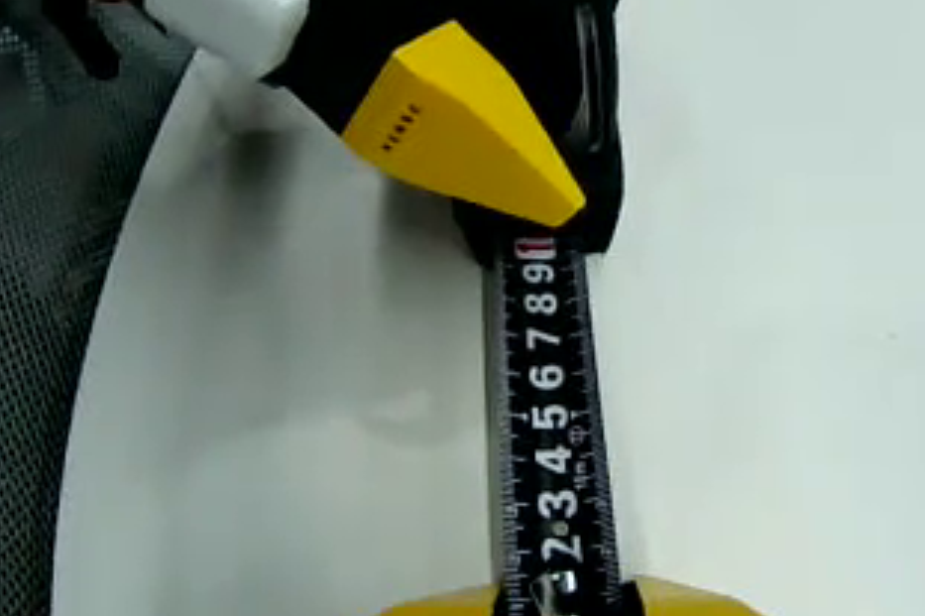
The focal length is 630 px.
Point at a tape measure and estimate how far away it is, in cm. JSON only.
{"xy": [545, 400], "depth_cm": 13.4}
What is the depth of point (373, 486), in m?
0.141
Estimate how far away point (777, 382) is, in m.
0.146
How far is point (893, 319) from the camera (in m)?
0.152
